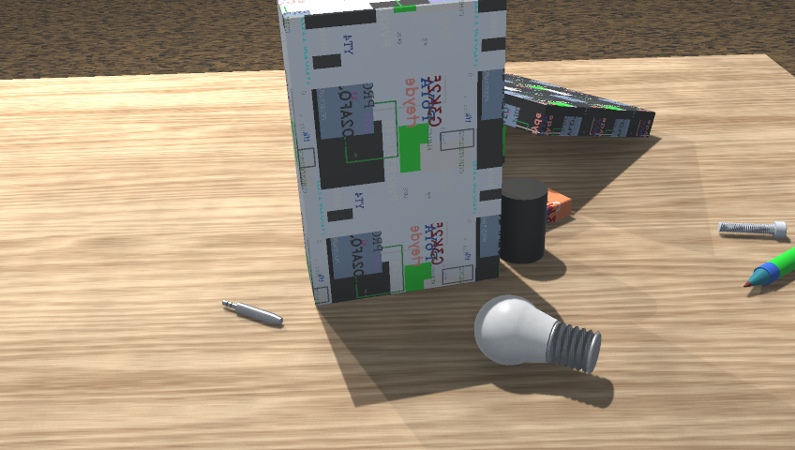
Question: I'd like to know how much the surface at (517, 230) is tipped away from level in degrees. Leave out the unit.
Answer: 90

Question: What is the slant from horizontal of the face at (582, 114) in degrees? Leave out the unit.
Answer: 90

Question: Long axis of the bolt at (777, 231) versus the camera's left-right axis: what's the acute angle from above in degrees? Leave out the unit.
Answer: 10

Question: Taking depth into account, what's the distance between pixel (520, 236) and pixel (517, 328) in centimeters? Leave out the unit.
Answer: 13

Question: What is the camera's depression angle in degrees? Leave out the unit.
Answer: 29

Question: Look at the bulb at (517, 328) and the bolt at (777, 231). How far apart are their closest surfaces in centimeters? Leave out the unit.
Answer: 20

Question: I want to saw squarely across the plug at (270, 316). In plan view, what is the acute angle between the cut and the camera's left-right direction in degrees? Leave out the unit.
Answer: 60

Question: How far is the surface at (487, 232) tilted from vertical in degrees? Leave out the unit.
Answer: 0

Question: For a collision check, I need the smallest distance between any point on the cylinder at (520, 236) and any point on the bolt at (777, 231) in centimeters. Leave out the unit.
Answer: 14

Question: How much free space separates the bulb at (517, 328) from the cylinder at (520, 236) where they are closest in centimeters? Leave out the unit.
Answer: 9

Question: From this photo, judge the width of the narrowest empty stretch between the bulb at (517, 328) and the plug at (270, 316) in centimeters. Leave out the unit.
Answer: 13

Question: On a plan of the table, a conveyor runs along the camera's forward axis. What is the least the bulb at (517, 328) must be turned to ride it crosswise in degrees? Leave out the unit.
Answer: 28

